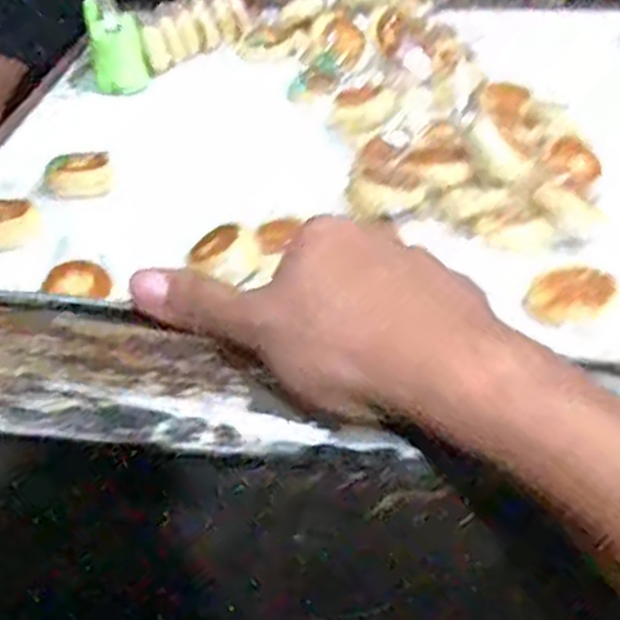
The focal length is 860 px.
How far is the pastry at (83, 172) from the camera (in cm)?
130.2
